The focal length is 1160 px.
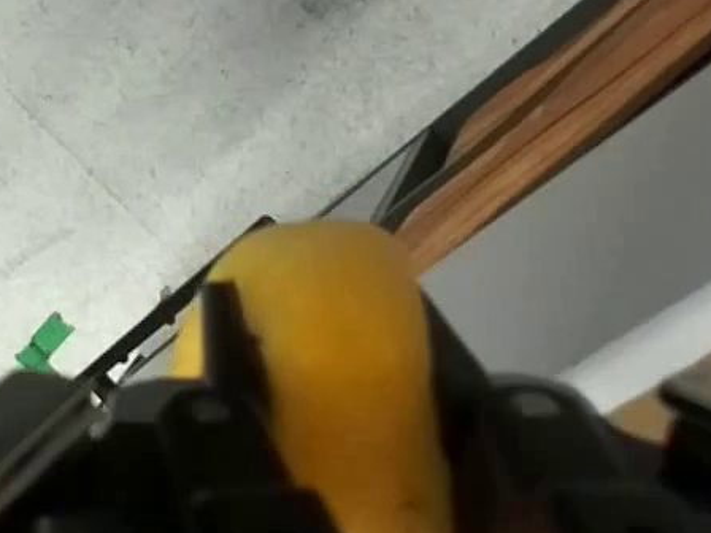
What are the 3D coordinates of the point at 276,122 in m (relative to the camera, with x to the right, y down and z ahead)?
(-0.058, -0.107, 0.868)

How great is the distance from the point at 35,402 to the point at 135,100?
2.582 ft

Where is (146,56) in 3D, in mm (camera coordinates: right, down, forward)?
(-156, -159, 865)

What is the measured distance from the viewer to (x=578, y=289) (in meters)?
0.301

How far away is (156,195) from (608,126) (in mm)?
469

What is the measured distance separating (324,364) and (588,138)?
398mm

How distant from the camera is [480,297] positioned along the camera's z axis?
1.184 ft

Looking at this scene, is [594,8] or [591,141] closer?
[591,141]

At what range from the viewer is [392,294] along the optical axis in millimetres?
154

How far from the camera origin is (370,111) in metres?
0.852

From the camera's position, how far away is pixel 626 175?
14.02 inches

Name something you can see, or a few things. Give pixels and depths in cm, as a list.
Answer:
- orange plushy [351, 417]: 13.9 cm

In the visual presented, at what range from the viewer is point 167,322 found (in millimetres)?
784

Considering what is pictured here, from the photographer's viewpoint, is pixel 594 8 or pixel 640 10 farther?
pixel 594 8

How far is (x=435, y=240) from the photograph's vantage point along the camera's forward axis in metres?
0.551

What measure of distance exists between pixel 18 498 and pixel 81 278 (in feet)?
2.888

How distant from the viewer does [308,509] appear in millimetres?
103

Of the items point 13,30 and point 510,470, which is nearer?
point 510,470
